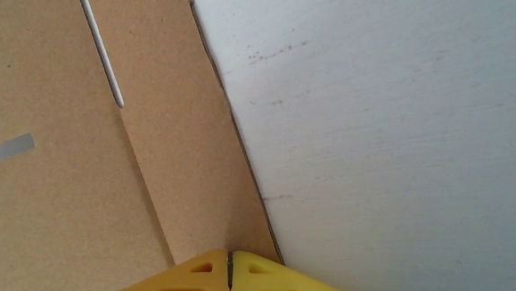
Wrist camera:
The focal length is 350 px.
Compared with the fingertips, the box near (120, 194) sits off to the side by 4cm to the left.
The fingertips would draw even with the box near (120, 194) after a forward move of 2cm.
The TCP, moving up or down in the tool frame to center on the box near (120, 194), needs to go 1cm up.
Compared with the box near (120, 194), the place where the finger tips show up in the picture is lower.
